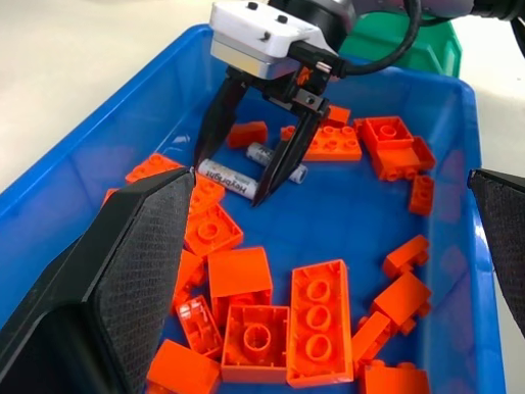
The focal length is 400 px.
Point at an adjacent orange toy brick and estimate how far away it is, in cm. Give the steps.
Pixel: (320, 353)
Edges: (290, 325), (349, 322)
Span in the image = √((349 - 290)² + (325 - 322)²) = 59 px
Physical span ≈ 3.0 cm
Depth = focal length × physical span / span in the image = 400 × 3.0 / 59 = 20.3 cm
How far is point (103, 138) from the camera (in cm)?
23.8
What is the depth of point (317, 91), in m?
0.26
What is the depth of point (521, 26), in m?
0.28
